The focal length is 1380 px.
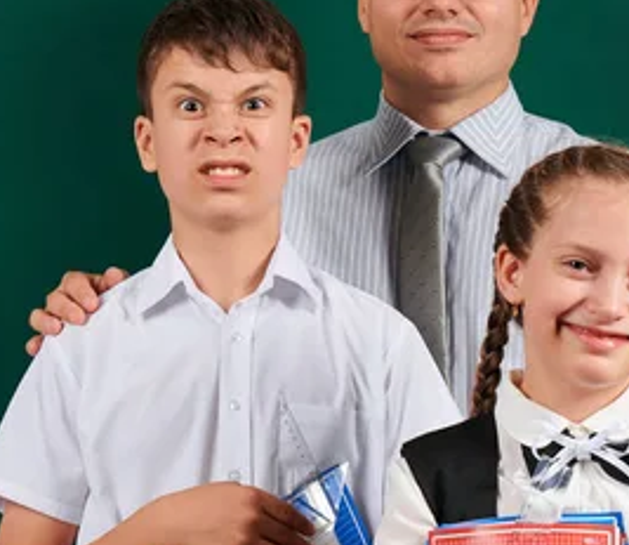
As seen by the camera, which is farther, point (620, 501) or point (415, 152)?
point (415, 152)

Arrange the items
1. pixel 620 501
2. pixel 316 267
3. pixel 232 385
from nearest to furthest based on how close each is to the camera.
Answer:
pixel 620 501, pixel 232 385, pixel 316 267

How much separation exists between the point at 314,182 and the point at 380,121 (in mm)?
135

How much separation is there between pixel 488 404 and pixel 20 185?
92cm

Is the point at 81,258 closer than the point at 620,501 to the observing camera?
No

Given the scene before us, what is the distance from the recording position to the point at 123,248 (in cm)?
203

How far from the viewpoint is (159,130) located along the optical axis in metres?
1.52

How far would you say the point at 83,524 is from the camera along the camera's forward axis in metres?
1.51

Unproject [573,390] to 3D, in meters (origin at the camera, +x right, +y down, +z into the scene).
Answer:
(0.24, 0.11, 1.27)

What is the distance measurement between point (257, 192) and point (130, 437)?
303 millimetres

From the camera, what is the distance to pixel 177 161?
149cm

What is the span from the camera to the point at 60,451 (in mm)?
1516

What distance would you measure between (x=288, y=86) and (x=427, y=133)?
36 centimetres

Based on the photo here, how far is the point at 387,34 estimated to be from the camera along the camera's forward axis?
72.6 inches

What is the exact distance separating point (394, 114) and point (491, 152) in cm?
15

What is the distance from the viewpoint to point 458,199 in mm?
1798

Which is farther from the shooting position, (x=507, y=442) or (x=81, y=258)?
(x=81, y=258)

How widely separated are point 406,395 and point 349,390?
0.20 feet

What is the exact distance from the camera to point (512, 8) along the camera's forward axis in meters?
1.81

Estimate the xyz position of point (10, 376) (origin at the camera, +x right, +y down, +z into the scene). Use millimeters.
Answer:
(-452, 154, 2038)

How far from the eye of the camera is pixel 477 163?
181 cm

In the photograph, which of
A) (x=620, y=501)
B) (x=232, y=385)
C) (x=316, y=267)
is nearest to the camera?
(x=620, y=501)

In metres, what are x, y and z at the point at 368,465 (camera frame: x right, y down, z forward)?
(0.06, 0.21, 1.49)
